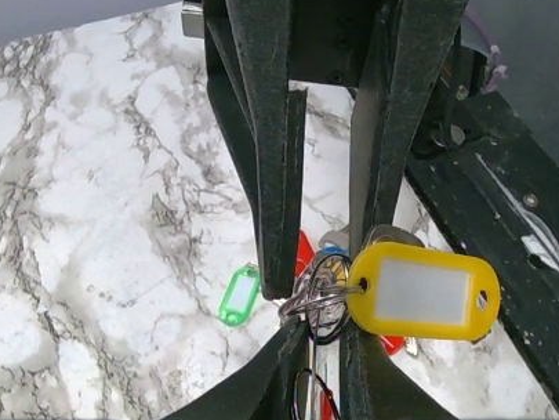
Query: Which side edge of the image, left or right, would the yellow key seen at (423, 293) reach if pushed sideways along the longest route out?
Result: left
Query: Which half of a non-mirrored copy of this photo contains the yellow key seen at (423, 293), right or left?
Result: right
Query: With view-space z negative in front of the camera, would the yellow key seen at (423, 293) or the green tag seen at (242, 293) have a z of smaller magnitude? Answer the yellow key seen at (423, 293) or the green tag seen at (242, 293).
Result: the yellow key
